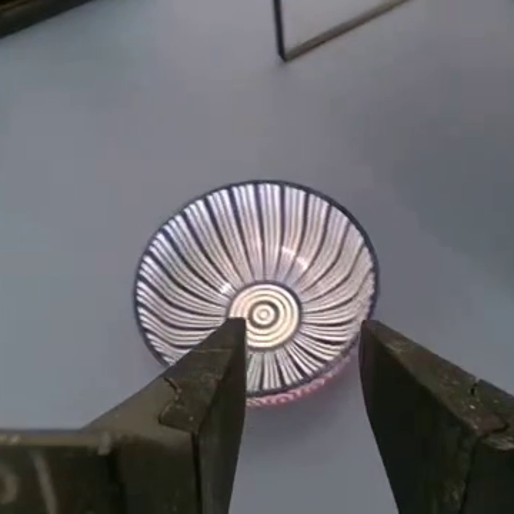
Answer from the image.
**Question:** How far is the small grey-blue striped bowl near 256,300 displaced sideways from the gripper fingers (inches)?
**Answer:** Left 0.5 in.

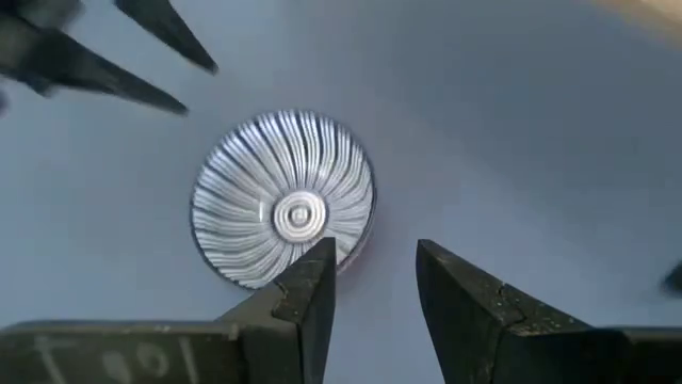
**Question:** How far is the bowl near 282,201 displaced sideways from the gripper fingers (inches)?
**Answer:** Left 2.2 in.

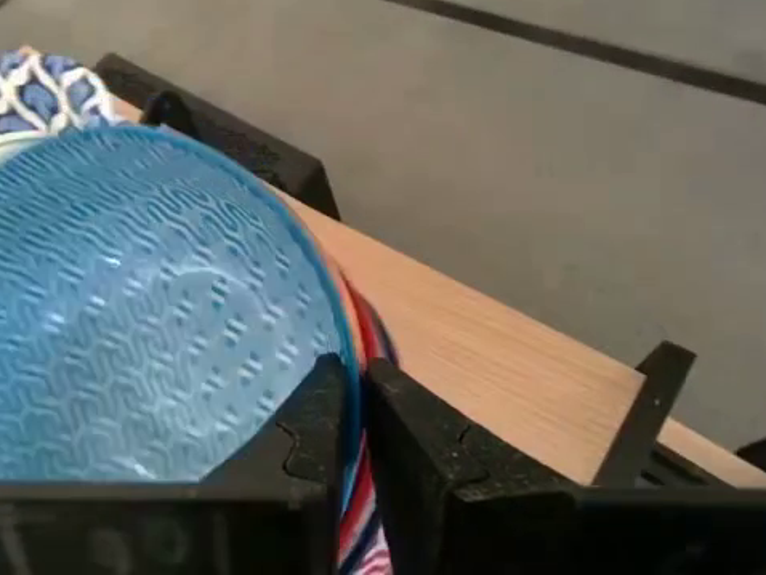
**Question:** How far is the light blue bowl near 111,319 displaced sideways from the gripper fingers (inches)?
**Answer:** Left 2.6 in.

